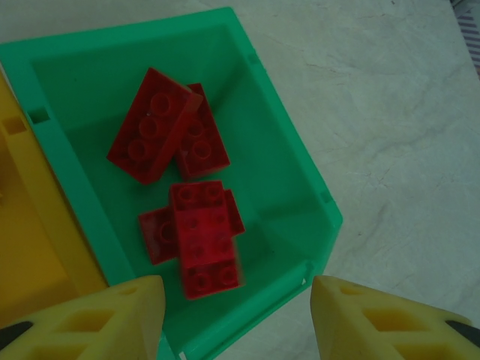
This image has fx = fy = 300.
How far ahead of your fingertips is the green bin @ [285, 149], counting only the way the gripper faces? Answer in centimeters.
9.2cm.
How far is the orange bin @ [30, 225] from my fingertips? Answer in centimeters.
14.6cm.
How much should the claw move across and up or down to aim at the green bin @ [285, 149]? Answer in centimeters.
2.8cm to the right, 1.4cm up.
